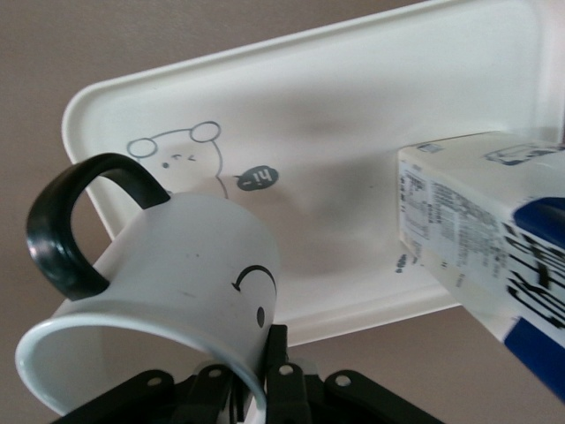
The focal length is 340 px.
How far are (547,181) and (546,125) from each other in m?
0.122

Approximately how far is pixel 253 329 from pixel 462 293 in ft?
0.405

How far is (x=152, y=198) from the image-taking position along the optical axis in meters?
0.152

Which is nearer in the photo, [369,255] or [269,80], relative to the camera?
[269,80]

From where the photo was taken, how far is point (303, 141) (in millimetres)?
221

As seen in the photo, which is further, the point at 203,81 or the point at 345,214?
the point at 345,214

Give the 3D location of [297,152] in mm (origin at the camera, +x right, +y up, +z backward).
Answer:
(8, 41, -224)

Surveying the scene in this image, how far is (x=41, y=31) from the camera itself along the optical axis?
7.32 inches

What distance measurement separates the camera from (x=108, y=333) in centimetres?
16.3

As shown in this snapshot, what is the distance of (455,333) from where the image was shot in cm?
30.2

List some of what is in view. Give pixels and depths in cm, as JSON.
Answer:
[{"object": "white smiley cup", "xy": [168, 283], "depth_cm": 11.7}, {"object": "milk", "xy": [477, 230], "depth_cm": 16.1}, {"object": "tray", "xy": [353, 124], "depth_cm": 21.9}]

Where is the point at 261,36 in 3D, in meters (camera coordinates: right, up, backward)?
(-0.014, 0.103, -0.195)

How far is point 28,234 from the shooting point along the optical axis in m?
0.097

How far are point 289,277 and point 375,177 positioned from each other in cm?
9.8

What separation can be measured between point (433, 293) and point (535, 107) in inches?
6.05

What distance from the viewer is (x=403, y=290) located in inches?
10.92

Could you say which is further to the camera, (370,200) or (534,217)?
(370,200)

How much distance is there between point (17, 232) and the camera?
0.232m
